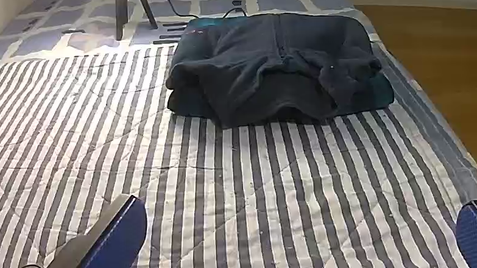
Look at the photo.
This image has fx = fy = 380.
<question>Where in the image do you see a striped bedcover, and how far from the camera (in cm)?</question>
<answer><264, 243>, 36 centimeters</answer>
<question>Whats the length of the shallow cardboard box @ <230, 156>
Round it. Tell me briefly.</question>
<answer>I'd need a view that shows the shallow cardboard box, and this one doesn't.</answer>
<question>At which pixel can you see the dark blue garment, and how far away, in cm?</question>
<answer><277, 68>, 51 centimeters</answer>
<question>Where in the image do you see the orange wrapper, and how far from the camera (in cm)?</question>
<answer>I'd need a view that shows the orange wrapper, and this one doesn't.</answer>
